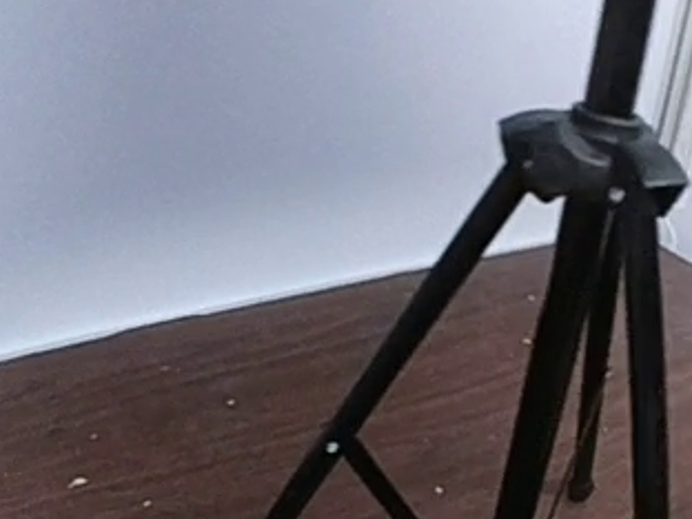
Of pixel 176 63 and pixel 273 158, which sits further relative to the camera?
pixel 273 158

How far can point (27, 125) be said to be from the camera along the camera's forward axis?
0.572 metres

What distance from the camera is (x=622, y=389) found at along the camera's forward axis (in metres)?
0.620

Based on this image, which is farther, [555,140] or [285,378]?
[285,378]

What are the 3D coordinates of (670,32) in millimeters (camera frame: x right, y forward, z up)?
(410, 877, 305)

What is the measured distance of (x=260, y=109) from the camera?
0.667m

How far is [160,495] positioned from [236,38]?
37.8cm

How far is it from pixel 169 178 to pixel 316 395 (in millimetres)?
231

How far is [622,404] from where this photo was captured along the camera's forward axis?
0.598 meters

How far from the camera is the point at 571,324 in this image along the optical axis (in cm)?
27.3

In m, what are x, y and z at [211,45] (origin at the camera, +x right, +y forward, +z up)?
(-0.118, 0.621, 0.183)

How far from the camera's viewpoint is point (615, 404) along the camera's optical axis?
1.961 ft

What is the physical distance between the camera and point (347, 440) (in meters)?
0.315

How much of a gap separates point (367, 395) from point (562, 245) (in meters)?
0.102

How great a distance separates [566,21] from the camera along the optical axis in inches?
31.14

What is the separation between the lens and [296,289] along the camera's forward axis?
2.442 ft

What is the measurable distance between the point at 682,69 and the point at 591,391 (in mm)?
676

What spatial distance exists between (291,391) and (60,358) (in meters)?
0.208

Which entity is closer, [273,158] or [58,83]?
[58,83]

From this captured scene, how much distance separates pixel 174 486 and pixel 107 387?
13.3 centimetres

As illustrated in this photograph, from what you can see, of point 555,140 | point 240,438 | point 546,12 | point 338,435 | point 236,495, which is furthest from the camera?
point 546,12

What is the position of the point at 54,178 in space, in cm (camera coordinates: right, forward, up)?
(-24.6, 60.0, 7.1)

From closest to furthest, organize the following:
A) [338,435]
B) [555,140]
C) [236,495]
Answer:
[555,140]
[338,435]
[236,495]
